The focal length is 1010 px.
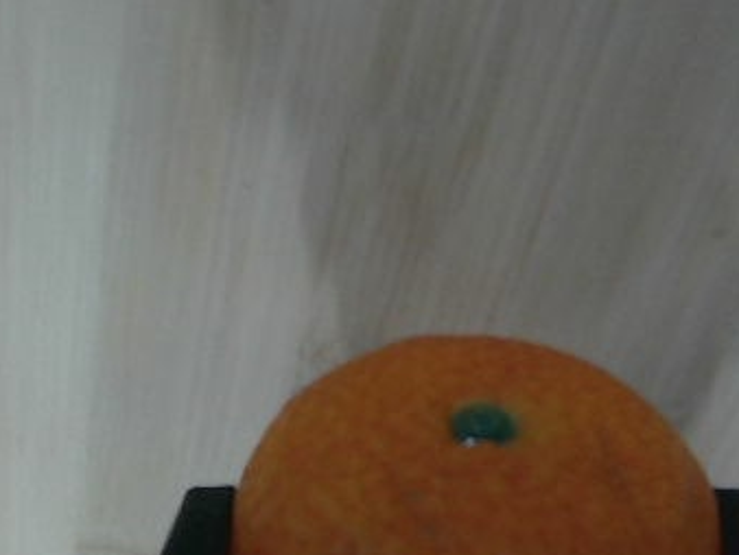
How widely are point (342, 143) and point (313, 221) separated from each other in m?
0.018

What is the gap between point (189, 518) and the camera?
143mm

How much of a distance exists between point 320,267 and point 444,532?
92 mm

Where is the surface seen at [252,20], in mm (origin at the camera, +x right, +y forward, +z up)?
(-21, 181, 47)

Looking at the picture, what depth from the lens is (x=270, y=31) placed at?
182 millimetres

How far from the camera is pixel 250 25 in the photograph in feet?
0.594

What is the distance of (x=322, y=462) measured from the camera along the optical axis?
13.6 cm

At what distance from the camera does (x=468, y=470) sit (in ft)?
0.430

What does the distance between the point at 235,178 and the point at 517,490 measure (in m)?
0.094

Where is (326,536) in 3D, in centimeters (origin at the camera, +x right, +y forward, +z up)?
(-0.5, 12.6, -3.1)

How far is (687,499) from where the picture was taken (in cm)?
13.5

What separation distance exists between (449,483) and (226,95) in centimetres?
9.2

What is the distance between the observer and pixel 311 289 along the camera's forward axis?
21.1 centimetres

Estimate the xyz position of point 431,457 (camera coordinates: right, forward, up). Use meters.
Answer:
(0.008, 0.133, -0.023)

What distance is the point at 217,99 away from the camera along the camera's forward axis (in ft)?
0.618

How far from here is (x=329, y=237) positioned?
0.205 metres

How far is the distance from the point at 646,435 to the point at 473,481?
28 mm
